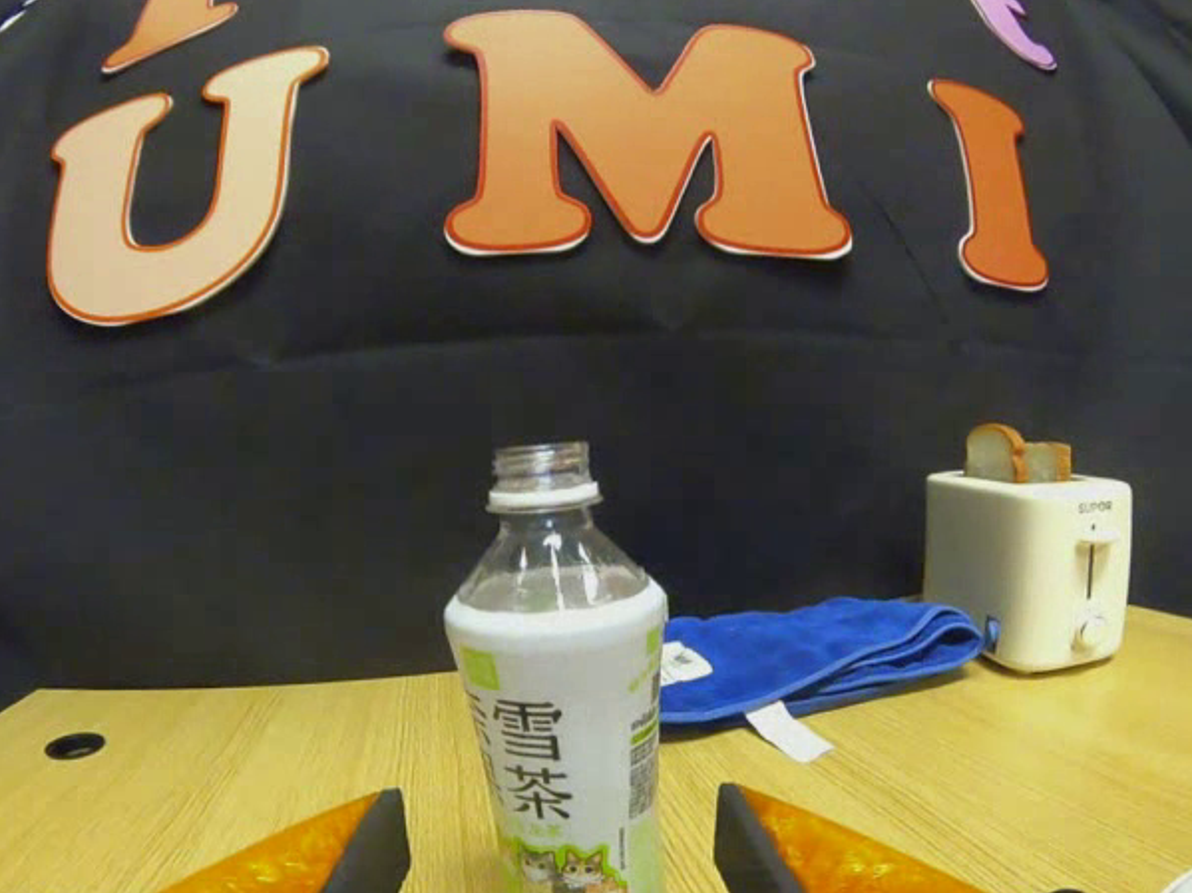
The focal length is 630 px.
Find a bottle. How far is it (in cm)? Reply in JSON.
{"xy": [560, 611], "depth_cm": 13.1}
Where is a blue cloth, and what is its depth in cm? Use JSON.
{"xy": [816, 657], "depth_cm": 39.3}
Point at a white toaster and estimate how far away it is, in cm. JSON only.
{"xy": [1027, 541], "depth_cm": 35.0}
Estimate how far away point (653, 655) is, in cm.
13.9
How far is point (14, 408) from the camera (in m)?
0.399
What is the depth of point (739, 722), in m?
0.367
